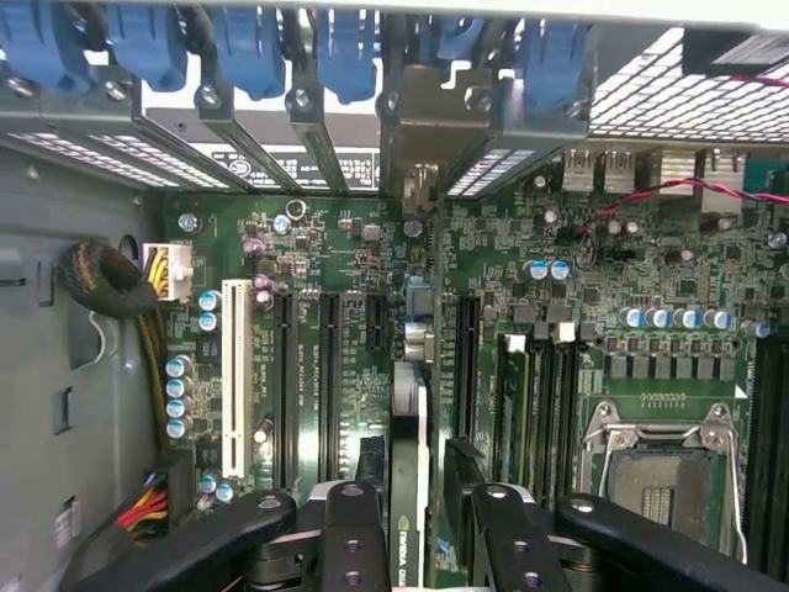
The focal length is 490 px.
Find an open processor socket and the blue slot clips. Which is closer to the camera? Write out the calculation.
Open processor socket: at (654, 469), depth ~ 22.8 cm
Blue slot clips: at (248, 51), depth ~ 9.3 cm
Compare the depths: 9.3 < 22.8
Closer to the camera: blue slot clips
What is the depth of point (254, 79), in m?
0.098
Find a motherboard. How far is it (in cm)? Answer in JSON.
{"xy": [543, 310], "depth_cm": 22.2}
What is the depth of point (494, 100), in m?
0.109
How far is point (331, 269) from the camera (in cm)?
21.9
